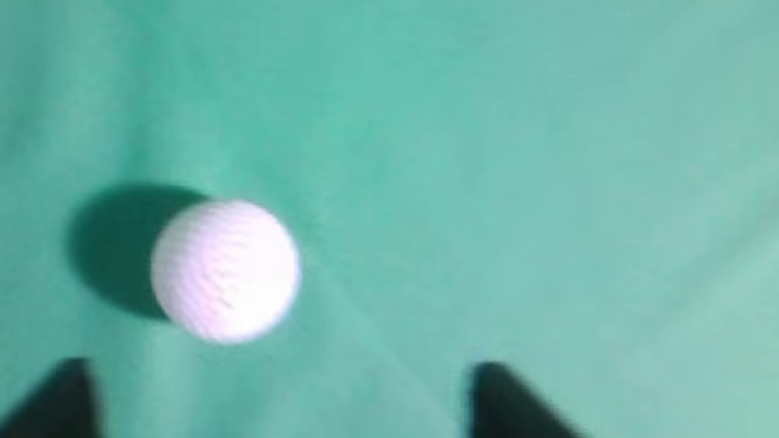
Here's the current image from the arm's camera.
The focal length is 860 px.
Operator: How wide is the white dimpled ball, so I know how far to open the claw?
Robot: Roughly 38mm
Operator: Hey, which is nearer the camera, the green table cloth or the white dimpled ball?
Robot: The white dimpled ball
